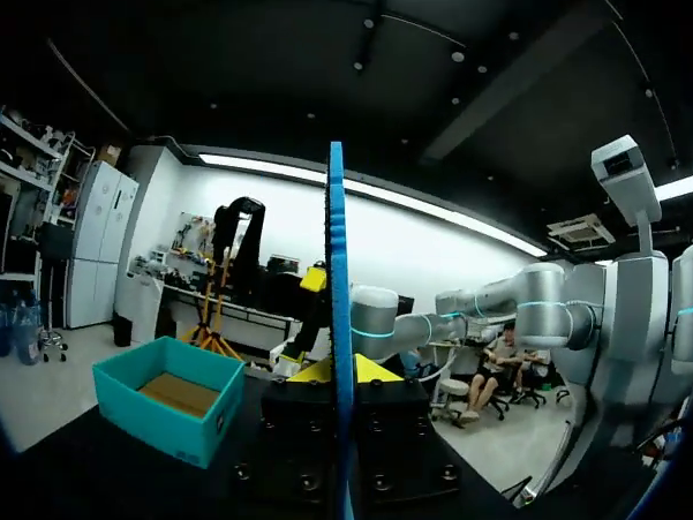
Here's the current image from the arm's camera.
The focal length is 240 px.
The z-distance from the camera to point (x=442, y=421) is 2.000 metres.
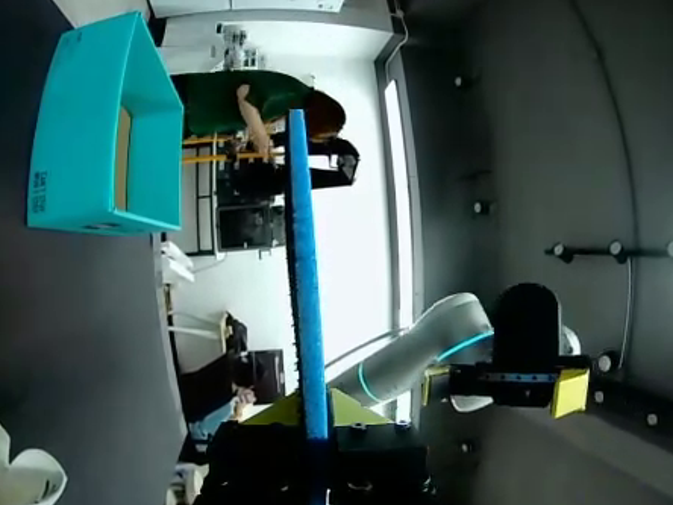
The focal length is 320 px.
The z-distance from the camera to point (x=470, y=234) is 3.239 metres.
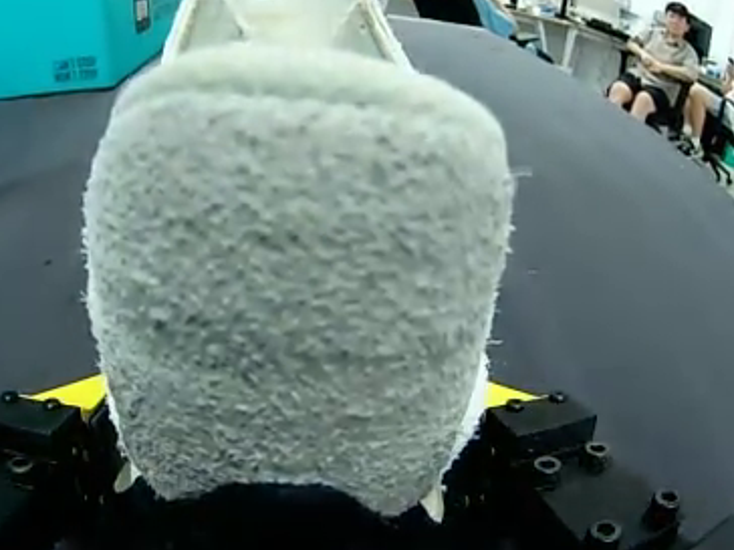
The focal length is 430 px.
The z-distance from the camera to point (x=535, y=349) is 0.166 metres.
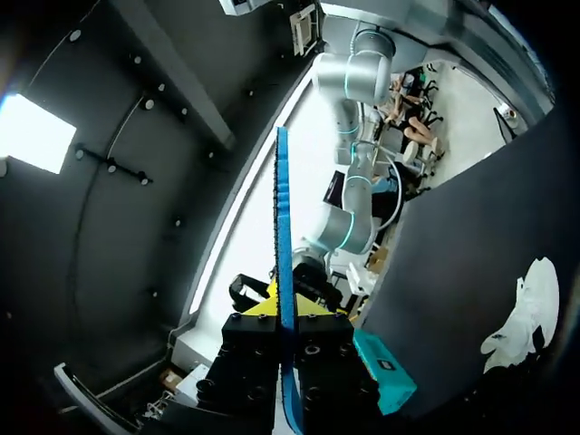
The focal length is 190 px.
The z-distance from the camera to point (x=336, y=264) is 3.042 metres.
